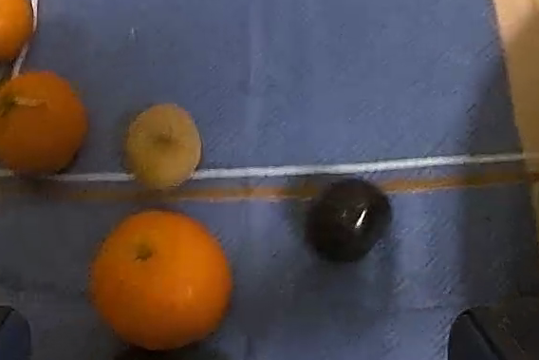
Of the two objects, the large orange seen at (161, 281) and the tan round fruit seen at (161, 148), the one with the shorter real length is the tan round fruit.
Considering only the image's vertical axis, the way the tan round fruit seen at (161, 148) lies from the large orange seen at (161, 281) is up.
To reach the horizontal middle of the picture, the tan round fruit seen at (161, 148) must slide right.
